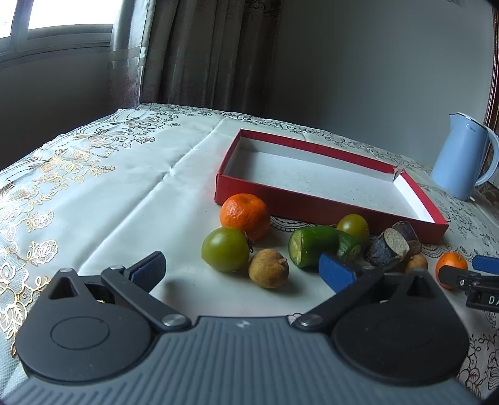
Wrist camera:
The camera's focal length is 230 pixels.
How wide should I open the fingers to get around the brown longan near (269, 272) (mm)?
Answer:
29 millimetres.
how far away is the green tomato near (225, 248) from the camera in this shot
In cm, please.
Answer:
15.7 centimetres.
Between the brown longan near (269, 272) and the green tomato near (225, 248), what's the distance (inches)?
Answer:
1.3 inches.
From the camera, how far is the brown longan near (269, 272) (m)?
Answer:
0.149 metres.
